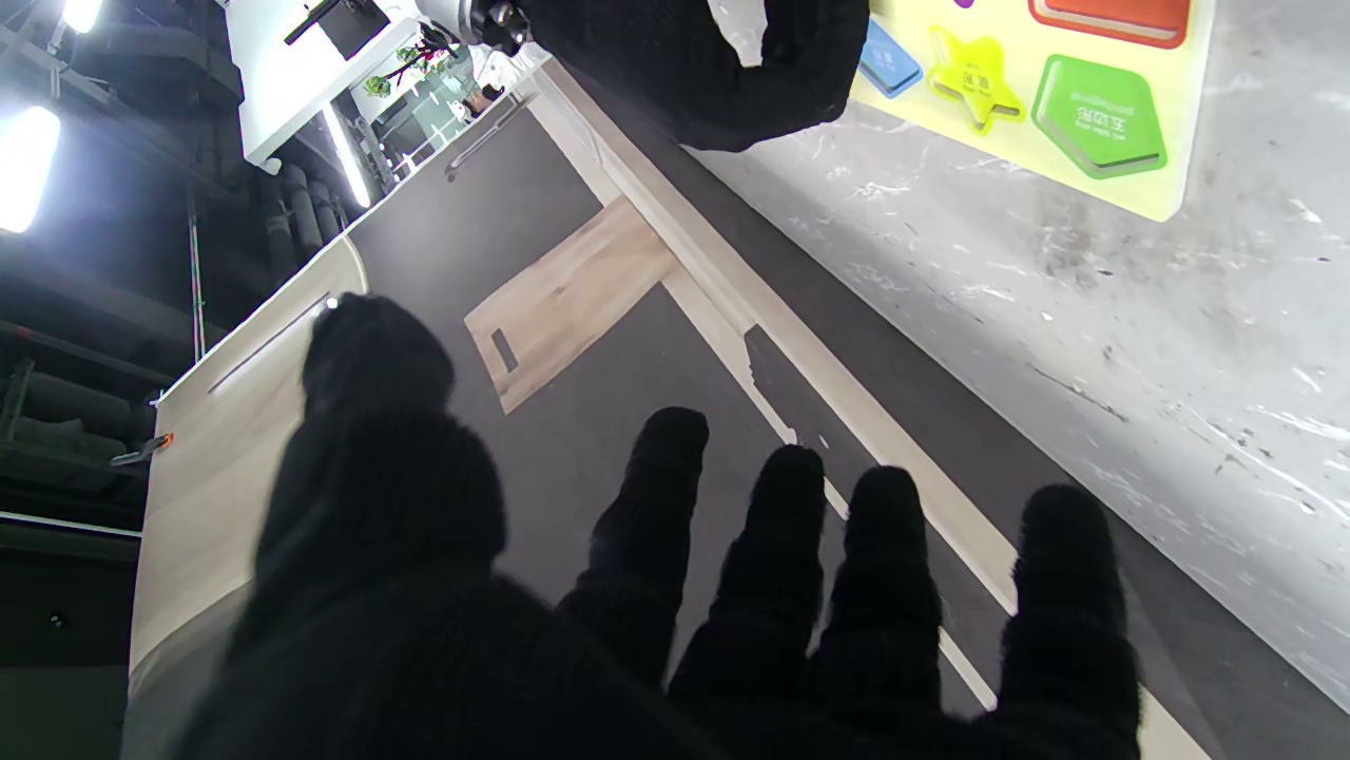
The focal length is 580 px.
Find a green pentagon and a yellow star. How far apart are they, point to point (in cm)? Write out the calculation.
Green pentagon: at (1100, 114), depth ≈ 19.0 cm
Yellow star: at (976, 87), depth ≈ 23.0 cm
Gap across the image ≈ 3.6 cm
Depth gap = 23.0 - 19.0 = 4.0 cm
Straight-line distance = sqrt(gap across the image^2 + depth gap^2) = sqrt(3.6^2 + 4.0^2) = 5.4 cm
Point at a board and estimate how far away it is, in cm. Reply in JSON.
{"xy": [1155, 195], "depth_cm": 19.5}
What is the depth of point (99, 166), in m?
2.357
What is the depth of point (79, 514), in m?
1.946
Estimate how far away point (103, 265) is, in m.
2.166
